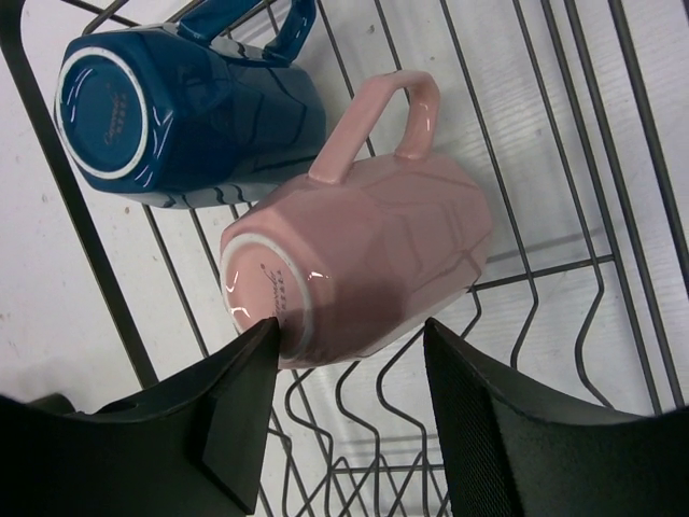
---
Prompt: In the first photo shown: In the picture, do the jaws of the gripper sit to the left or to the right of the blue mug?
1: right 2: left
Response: 1

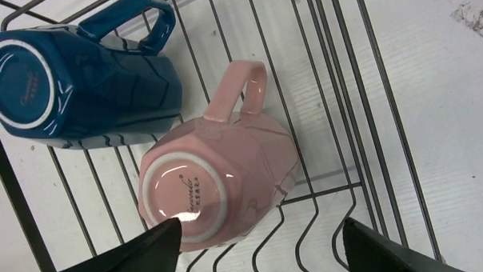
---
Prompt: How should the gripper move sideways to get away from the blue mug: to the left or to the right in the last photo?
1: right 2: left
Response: 1

